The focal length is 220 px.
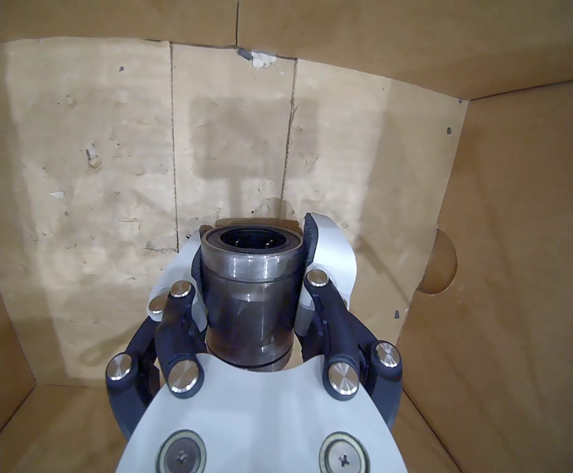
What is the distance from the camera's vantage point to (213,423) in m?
0.048

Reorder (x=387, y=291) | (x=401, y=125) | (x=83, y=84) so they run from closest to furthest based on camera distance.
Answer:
(x=83, y=84) → (x=401, y=125) → (x=387, y=291)

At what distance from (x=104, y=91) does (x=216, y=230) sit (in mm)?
87

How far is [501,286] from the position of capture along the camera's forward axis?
4.09 inches

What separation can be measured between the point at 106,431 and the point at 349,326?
0.550 ft

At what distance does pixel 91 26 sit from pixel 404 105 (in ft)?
0.529

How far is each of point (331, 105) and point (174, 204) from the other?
105mm

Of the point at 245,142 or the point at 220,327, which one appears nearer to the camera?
the point at 220,327

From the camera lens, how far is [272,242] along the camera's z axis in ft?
0.376

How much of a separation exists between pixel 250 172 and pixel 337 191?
0.179ft

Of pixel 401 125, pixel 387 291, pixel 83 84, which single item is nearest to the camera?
pixel 83 84

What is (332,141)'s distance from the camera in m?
0.123

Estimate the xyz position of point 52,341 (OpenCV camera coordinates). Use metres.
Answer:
(-0.149, 0.075, 0.137)

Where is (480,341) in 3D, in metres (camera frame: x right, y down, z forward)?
(0.119, 0.064, 0.112)

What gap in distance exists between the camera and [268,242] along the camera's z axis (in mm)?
116

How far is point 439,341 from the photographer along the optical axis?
5.44 inches

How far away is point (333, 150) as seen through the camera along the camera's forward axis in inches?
4.90

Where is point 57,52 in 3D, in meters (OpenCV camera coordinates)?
(-0.103, -0.085, 0.092)

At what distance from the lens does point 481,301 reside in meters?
0.114

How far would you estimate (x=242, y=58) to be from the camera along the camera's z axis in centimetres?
10.5

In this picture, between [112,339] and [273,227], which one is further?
[112,339]

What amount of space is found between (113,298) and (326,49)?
7.21 inches
